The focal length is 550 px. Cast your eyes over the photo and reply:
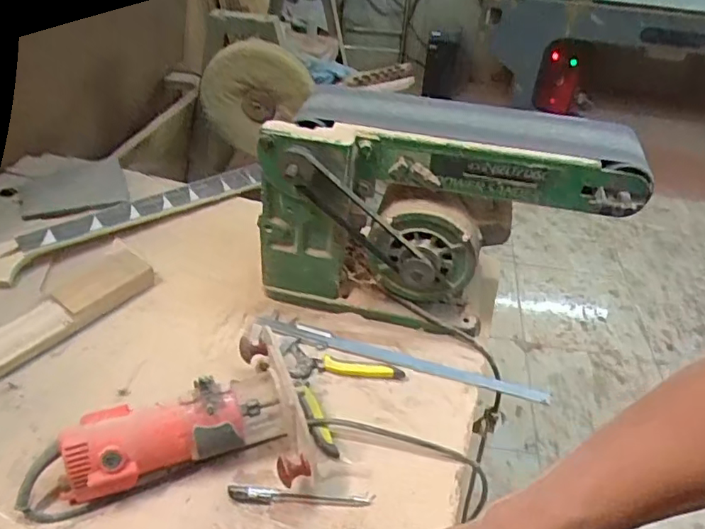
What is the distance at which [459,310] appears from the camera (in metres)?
0.746

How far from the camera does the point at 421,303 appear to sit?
0.734m

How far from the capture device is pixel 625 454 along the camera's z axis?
35.1 cm

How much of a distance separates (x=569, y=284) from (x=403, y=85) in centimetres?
93.3

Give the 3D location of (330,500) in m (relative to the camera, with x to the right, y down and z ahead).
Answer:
(-0.022, 0.241, 0.563)

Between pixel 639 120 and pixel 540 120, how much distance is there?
2125 mm

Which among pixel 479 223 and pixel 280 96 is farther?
pixel 280 96

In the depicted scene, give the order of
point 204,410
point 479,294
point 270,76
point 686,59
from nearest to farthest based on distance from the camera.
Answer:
point 204,410
point 479,294
point 270,76
point 686,59

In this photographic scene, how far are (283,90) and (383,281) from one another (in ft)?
2.094

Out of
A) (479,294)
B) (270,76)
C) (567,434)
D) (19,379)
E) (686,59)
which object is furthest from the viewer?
(686,59)

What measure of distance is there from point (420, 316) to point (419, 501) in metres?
0.245

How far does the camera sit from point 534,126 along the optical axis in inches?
24.70

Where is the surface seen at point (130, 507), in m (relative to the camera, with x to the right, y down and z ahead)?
(-0.220, 0.240, 0.544)

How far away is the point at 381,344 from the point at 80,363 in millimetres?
375

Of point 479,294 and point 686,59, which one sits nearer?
point 479,294

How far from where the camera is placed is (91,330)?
70.9cm

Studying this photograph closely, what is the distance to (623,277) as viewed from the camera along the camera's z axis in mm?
1978

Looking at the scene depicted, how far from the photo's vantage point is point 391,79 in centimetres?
151.0

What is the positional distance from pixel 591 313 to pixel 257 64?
128.6 centimetres

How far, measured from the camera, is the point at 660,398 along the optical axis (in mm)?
359

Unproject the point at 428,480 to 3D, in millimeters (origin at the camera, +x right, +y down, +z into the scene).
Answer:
(80, 228, 581)

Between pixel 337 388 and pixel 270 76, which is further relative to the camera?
pixel 270 76

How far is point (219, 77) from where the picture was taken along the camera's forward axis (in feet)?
3.880
